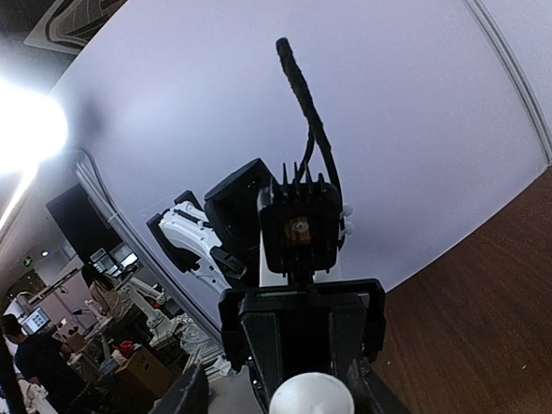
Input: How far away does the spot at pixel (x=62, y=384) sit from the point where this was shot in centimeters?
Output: 192.7 cm.
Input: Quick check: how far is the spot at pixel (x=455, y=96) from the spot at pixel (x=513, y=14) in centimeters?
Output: 24.8 cm
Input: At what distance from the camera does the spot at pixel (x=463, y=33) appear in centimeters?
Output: Maybe 57.1 cm.
